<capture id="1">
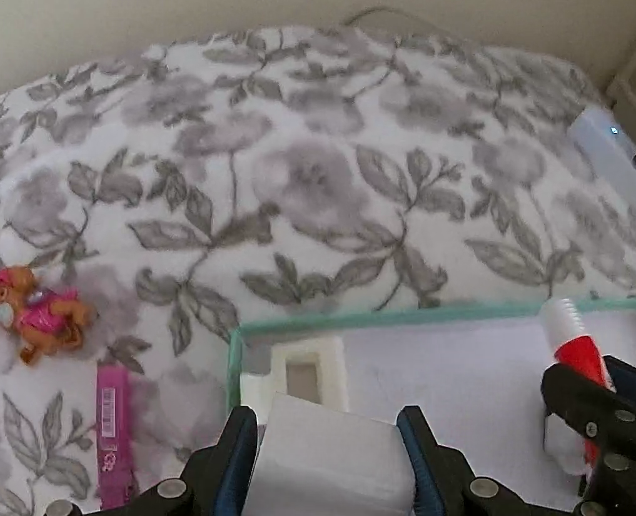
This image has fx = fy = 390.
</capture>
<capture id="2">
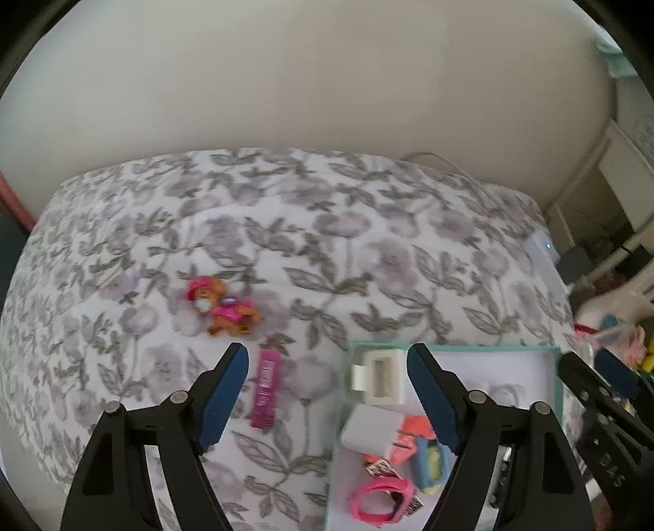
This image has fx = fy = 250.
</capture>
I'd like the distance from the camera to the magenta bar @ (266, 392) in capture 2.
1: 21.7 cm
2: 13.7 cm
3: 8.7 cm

1

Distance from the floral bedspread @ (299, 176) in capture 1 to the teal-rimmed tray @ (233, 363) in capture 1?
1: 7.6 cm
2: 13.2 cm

2

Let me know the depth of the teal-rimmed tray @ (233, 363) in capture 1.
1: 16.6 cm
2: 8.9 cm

1

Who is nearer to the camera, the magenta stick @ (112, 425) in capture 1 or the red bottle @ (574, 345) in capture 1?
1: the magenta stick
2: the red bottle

2

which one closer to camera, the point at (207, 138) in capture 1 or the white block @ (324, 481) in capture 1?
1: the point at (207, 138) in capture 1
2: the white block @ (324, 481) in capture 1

2

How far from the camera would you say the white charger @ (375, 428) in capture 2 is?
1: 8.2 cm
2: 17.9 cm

2

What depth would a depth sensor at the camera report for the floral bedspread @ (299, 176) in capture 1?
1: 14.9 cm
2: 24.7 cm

2

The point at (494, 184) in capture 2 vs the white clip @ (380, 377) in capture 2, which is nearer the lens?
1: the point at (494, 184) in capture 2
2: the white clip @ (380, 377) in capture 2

2

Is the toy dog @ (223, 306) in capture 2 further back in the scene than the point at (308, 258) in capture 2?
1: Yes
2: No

2

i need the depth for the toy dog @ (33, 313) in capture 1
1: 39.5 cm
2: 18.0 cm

2

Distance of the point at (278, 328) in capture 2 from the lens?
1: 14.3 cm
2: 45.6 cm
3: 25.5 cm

3

